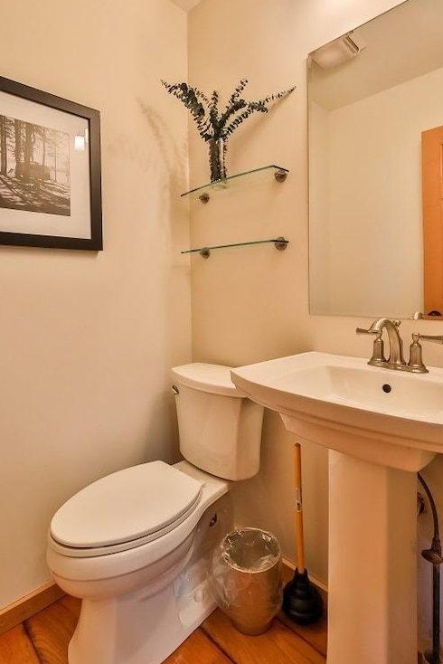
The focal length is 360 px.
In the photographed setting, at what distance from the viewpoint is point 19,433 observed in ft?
4.02

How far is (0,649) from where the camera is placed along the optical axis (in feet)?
3.91

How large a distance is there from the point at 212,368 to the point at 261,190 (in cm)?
74

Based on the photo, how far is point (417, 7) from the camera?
0.93 m

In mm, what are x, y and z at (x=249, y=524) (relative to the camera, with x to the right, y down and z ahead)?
(110, 765, 1556)

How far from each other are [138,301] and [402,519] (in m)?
1.13

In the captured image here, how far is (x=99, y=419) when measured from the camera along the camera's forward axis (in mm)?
1424

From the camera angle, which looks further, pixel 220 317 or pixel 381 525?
pixel 220 317

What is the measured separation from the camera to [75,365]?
1332 millimetres

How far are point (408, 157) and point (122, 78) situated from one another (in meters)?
1.13

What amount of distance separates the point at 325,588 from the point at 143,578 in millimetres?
668

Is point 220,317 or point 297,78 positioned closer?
point 297,78

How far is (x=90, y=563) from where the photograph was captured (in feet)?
3.12

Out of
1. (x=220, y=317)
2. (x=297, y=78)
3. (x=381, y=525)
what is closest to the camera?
(x=381, y=525)

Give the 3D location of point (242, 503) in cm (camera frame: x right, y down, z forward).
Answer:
(9, 69, 157)

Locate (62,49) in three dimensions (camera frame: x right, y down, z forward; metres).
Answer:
(-0.57, -1.02, 1.17)

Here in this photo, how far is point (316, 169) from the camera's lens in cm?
119

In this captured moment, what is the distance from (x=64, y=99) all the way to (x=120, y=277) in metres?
0.67

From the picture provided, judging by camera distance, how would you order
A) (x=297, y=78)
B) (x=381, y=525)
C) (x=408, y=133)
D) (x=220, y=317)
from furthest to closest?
(x=220, y=317) > (x=297, y=78) > (x=408, y=133) > (x=381, y=525)

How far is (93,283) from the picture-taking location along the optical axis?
135 cm

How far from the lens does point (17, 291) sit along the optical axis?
117cm

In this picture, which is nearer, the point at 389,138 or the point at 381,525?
the point at 381,525

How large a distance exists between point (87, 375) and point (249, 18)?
1.54 m
